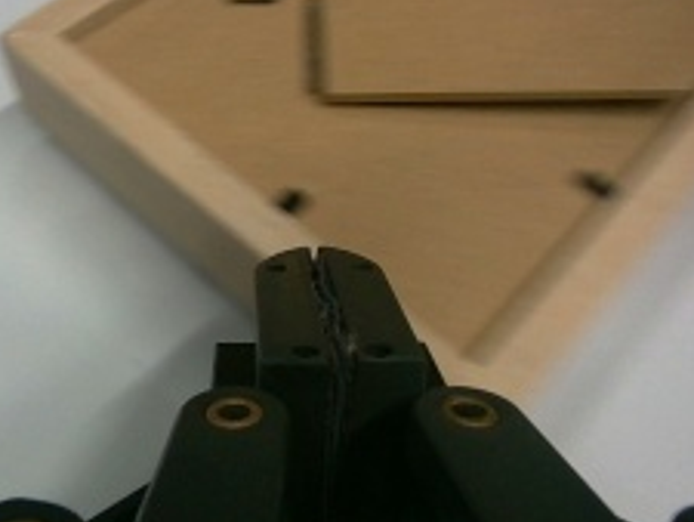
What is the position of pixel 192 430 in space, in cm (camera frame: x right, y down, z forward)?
(-1.6, 1.7, 6.6)

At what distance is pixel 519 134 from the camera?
0.146 meters

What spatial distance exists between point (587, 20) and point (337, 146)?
0.236ft

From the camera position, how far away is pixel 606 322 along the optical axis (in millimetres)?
152

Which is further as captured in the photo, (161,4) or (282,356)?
(161,4)

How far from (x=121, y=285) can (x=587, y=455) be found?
0.099 m

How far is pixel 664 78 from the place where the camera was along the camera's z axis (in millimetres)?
151

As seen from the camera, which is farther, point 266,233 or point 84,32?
point 84,32

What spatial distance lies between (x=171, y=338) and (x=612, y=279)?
8.5cm

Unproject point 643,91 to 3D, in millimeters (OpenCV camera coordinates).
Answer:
(60, -35, 150)

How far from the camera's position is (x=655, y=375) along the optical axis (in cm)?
14.8

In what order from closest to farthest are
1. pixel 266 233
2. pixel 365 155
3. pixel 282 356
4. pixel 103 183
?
1. pixel 282 356
2. pixel 266 233
3. pixel 365 155
4. pixel 103 183

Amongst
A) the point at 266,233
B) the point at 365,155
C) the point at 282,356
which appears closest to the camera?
the point at 282,356

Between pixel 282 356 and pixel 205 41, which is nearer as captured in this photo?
pixel 282 356

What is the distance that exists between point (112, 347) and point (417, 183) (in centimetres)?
6.8

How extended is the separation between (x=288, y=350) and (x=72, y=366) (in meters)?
0.070

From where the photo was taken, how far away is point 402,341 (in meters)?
0.079

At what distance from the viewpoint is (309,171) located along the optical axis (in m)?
0.118

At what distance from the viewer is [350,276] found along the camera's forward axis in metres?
0.092

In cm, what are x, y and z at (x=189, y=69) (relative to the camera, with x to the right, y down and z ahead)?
(-3.2, -3.9, 13.4)

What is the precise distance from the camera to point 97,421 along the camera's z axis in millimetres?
122

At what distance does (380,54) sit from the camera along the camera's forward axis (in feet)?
0.476

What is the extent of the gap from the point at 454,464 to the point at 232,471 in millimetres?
21
